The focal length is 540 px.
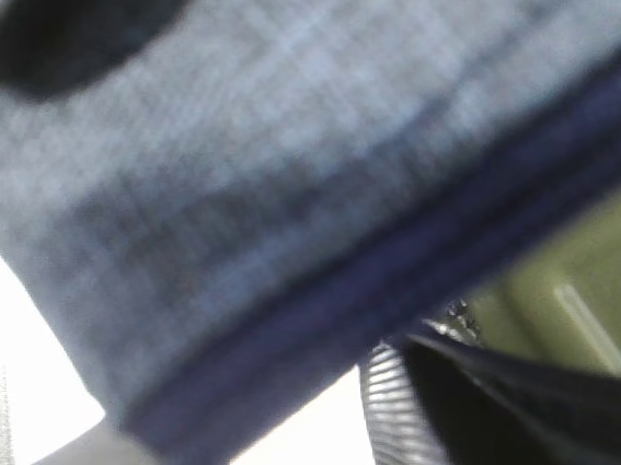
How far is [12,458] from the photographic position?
234mm

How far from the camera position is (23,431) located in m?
0.239

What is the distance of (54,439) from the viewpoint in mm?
232

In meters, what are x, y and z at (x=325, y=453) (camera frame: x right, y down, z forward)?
(0.005, 0.080, 0.196)

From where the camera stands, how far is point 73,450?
0.218 ft

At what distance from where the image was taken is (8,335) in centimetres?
26.7

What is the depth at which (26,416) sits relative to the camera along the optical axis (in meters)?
0.242

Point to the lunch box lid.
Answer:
[584,289]

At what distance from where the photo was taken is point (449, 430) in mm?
71

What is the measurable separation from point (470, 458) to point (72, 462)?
0.152 ft

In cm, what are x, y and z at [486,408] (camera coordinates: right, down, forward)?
(2.5, 2.5, 7.7)

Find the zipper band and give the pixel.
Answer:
(414, 252)

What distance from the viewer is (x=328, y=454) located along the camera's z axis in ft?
0.643

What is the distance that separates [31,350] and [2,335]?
22mm
